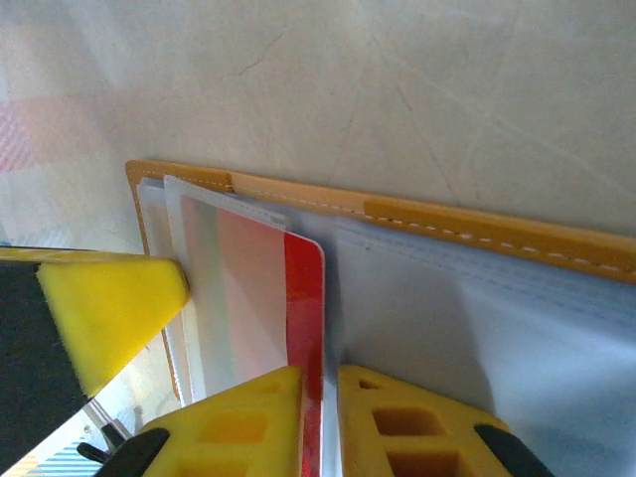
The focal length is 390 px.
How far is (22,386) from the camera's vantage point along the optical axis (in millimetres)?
88

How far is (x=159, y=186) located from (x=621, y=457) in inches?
5.06

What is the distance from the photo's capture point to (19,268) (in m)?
0.09

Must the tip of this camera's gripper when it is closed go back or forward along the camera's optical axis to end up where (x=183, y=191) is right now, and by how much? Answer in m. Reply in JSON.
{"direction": "forward", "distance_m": 0.022}

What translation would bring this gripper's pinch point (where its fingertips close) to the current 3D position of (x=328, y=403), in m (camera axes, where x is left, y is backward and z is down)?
(-0.002, -0.008, 0.008)

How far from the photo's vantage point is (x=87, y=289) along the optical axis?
9.6cm

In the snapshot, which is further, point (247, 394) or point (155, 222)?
point (155, 222)

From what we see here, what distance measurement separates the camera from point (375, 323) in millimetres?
81

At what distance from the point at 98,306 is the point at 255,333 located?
4.1 cm

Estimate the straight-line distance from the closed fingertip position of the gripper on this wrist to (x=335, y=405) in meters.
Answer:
0.01

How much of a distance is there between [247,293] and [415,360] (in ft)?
0.16

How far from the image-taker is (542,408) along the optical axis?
0.204 ft

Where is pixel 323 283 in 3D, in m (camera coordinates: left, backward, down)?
(-0.002, -0.085, 0.010)

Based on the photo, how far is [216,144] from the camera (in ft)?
0.34

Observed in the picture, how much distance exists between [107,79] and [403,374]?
13.3cm

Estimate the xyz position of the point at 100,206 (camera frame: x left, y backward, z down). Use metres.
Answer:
(0.102, -0.187, -0.016)

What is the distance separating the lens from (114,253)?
0.414 feet

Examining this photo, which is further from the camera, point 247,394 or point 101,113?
point 101,113

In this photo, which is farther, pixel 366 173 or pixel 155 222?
pixel 155 222

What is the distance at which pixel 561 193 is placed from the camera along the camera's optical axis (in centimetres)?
5.2

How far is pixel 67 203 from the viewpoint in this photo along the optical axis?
227 mm

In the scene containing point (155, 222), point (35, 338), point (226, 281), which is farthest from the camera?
point (155, 222)

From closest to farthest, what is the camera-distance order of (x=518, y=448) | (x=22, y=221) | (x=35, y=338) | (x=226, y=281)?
(x=518, y=448) < (x=35, y=338) < (x=226, y=281) < (x=22, y=221)

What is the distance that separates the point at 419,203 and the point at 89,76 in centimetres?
13.7

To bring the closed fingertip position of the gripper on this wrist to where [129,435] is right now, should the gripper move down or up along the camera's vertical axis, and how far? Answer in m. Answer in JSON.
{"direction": "down", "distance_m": 0.161}

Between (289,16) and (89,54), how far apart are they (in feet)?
0.33

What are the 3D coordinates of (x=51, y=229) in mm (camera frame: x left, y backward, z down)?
(192, -284, -8)
